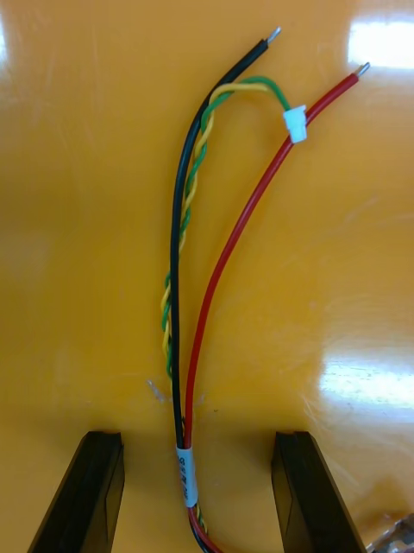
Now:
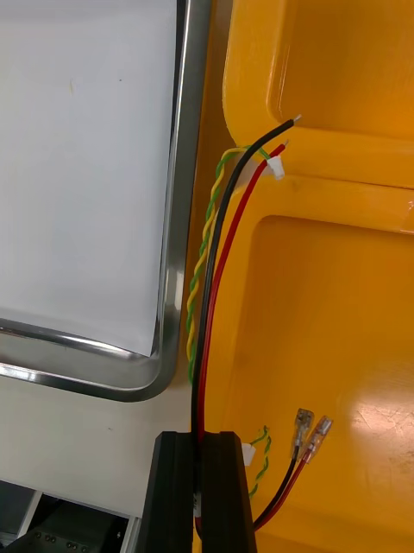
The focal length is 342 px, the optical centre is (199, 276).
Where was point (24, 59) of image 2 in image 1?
out of view
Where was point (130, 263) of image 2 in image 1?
out of view
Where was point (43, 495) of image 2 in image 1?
out of view
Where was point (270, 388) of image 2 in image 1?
out of view
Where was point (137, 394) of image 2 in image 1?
out of view
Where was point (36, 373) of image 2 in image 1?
out of view
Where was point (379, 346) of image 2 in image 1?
out of view
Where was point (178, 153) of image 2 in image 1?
out of view
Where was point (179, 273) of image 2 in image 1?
out of view
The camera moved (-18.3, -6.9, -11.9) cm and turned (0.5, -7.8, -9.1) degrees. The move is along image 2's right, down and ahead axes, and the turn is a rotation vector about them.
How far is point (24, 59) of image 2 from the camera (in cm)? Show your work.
Match in image 1: out of view, so can't triangulate
Depth by eye ≈ 18.6 cm
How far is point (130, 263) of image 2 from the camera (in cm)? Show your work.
Match in image 1: out of view, so can't triangulate
Depth by eye ≈ 21.5 cm
